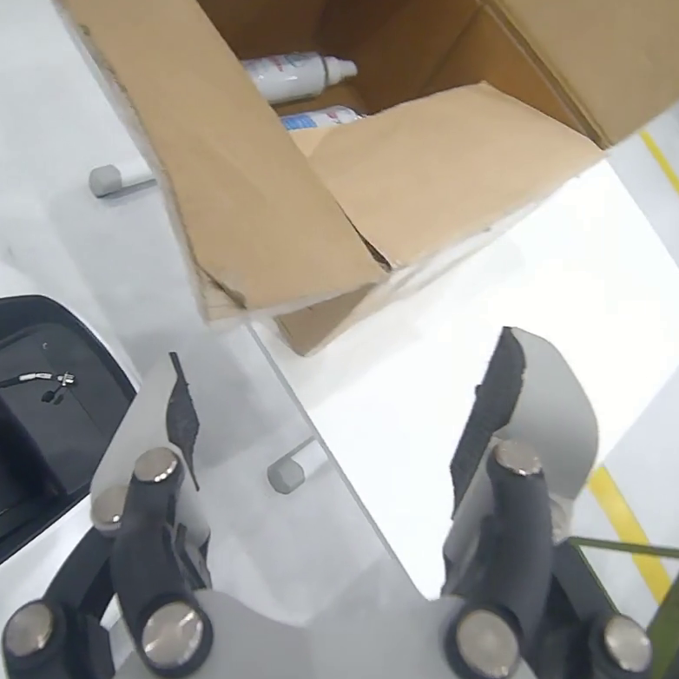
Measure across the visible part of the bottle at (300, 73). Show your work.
Physical size ~ 4.1 cm
Edges: (297, 53), (304, 98)
Apparent size = sqrt((304 - 297)**2 + (98 - 53)**2) = 46 px
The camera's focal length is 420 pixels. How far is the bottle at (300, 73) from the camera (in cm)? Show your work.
Depth = focal length * physical size / apparent size = 420 * 4.1 / 46 = 37.4 cm
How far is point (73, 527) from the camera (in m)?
0.509
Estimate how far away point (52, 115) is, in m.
0.959
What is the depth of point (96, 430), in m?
0.634
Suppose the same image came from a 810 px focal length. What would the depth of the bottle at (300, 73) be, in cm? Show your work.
Depth = focal length * physical size / apparent size = 810 * 4.1 / 46 = 72.2 cm
